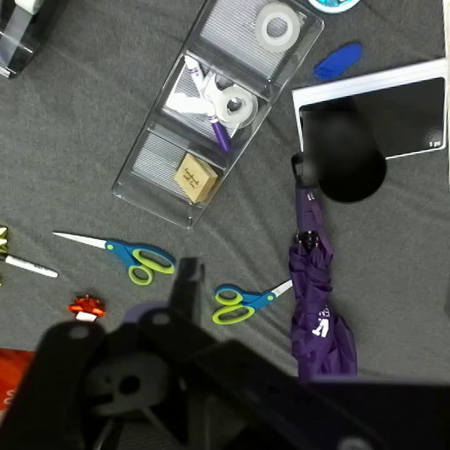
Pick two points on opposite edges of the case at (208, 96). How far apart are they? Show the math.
Actual size ≈ 14.2 cm
Edges: (168, 74), (262, 126)
Size in pixels = sqrt((262 - 168)^2 + (126 - 74)^2) = 107 px
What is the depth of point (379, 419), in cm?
8.5
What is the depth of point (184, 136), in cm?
65.4
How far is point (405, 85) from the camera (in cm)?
60.6
